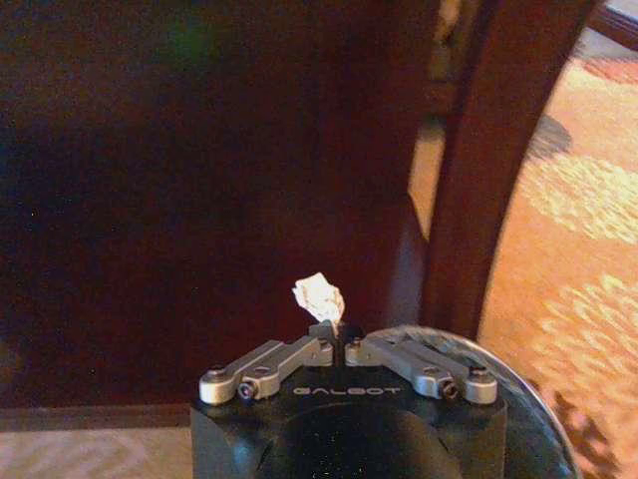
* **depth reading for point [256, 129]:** 67 centimetres.
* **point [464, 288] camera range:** 45 centimetres.
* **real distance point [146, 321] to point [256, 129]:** 37 centimetres.
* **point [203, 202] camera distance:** 72 centimetres.
